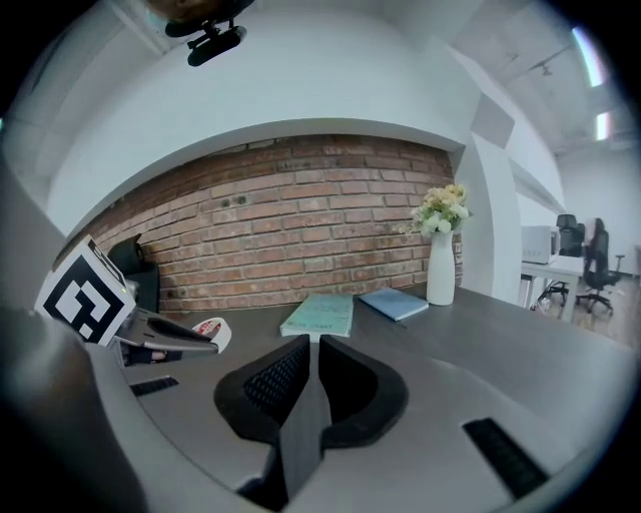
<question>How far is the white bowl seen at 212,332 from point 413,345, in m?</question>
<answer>Approx. 0.387 m</answer>
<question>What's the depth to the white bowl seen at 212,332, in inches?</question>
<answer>Approx. 7.7 in</answer>
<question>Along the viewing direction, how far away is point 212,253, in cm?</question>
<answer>Approx. 55.7 cm</answer>
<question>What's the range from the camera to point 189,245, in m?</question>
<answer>Approx. 0.545 m</answer>
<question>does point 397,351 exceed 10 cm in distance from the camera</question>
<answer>Yes</answer>
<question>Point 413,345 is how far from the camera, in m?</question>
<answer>Approx. 0.271 m</answer>
